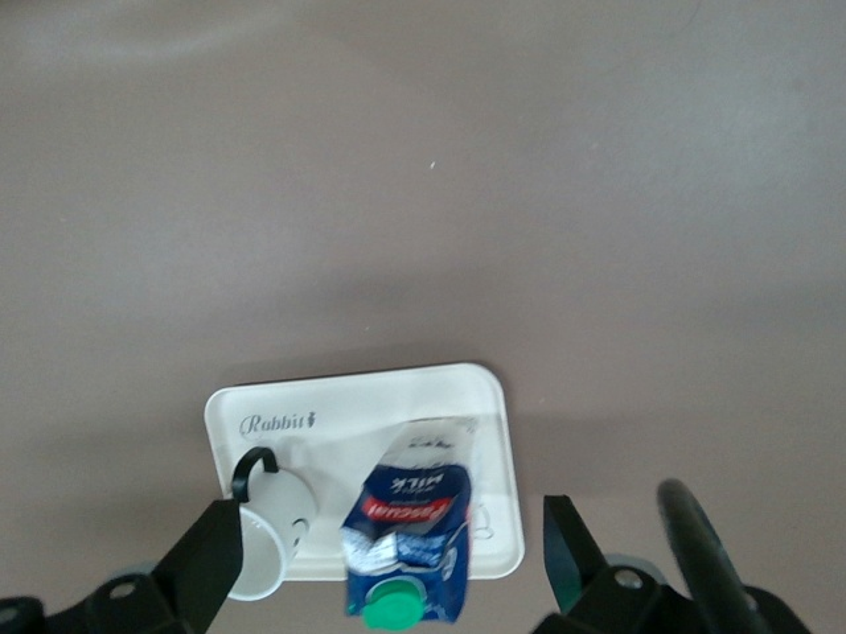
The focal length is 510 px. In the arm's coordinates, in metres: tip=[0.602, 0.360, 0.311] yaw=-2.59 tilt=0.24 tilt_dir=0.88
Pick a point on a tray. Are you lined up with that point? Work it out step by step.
Tray: at (436, 390)
Spot straight below the gripper: (487, 320)
Gap right in the image ~ -0.045 m
Gap up in the image ~ -0.066 m
Image right, in the arm's axes = (cos(yaw), sin(yaw)) = (cos(-2.59), sin(-2.59)) = (-0.852, -0.524)
Image up, in the arm's axes = (-sin(yaw), cos(yaw)) = (0.524, -0.852)
Move = gap right * image right + gap up * image up = -0.045 * (-0.852, -0.524) + (-0.066) * (0.524, -0.852) = (0.004, 0.080) m
New position = tip + move = (0.602, 0.360) + (0.004, 0.080) = (0.606, 0.440) m
Length of the move = sqrt(0.004**2 + 0.080**2) = 0.080 m
Lined up (within 0.02 m)? 0.080 >= 0.02, so no
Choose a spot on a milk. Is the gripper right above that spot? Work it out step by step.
Milk: at (406, 534)
Spot straight below the gripper: (487, 320)
Gap right in the image ~ -0.026 m
Gap up in the image ~ -0.088 m
Image right, in the arm's axes = (cos(yaw), sin(yaw)) = (cos(-2.59), sin(-2.59)) = (-0.852, -0.524)
Image up, in the arm's axes = (-sin(yaw), cos(yaw)) = (0.524, -0.852)
Move = gap right * image right + gap up * image up = -0.026 * (-0.852, -0.524) + (-0.088) * (0.524, -0.852) = (-0.024, 0.089) m
New position = tip + move = (0.602, 0.360) + (-0.024, 0.089) = (0.578, 0.449) m
Length of the move = sqrt((-0.024)**2 + 0.089**2) = 0.092 m
Lined up (within 0.02 m)? 0.092 >= 0.02, so no
